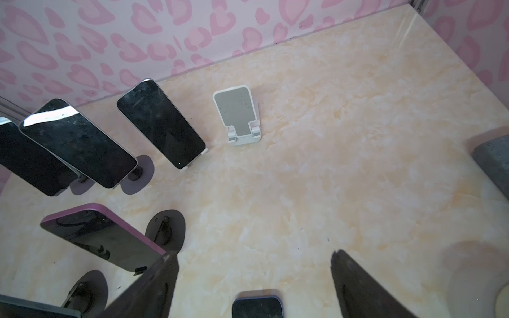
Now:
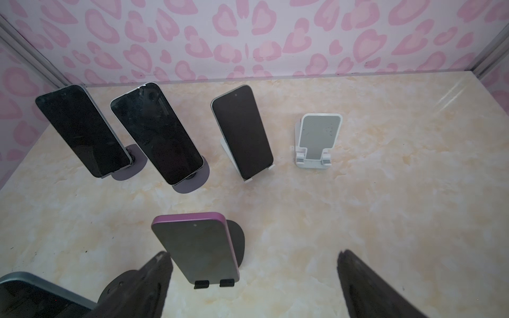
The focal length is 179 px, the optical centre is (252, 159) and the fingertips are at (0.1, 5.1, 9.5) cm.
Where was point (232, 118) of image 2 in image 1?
[144, 114]
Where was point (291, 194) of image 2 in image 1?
[227, 173]
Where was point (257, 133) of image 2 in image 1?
[177, 122]
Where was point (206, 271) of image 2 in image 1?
[139, 259]
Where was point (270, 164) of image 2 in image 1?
[202, 150]
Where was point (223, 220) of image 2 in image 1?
[101, 210]
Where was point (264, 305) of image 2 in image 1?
[202, 279]
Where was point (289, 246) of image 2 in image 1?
[225, 221]
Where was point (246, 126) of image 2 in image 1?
[161, 118]
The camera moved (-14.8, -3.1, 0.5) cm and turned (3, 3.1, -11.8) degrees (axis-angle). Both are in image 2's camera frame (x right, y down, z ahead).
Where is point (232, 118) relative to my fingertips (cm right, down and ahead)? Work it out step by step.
In image 1: (144, 114)
Lens distortion: small
Without the rotation = (144, 114) rotated by (-3, -3.1, 11.8) degrees = (143, 100)
Disparity in x = 143 - 232 = -89 px
Pixels from centre = 143 - 252 = -109 px
Depth = (focal length × move right - pixels from centre × move ahead) / disparity = (179 × (-14.8) - (-109) × 0.5) / (-89) = (-2649.2 - (-54.5)) / (-89) = -2594.7 / (-89) = 29.2 cm
Right of the camera ≈ -3.3 cm
Down from the camera ≈ -6.3 cm
From the fingertips = (right, down, depth) - fingertips = (-3.3, -6.3, 29.2) - (0.1, 5.1, 9.5) = (-3.4, -11.4, 19.7) cm
Is that point where the fingertips would close? no
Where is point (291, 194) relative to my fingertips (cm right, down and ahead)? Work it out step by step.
In image 1: (227, 173)
Lens distortion: small
Without the rotation = (227, 173) rotated by (-3, -3.1, 11.8) degrees = (214, 176)
Disparity in x = 214 - 291 = -77 px
Pixels from centre = 214 - 252 = -38 px
Depth = (focal length × move right - pixels from centre × move ahead) / disparity = (179 × (-14.8) - (-38) × 0.5) / (-77) = (-2649.2 - (-19)) / (-77) = -2630.2 / (-77) = 34.2 cm
Right of the camera ≈ 7.5 cm
Down from the camera ≈ 6.1 cm
From the fingertips = (right, down, depth) - fingertips = (7.5, 6.1, 34.2) - (0.1, 5.1, 9.5) = (7.4, 1.0, 24.7) cm
Is that point where the fingertips would close? no
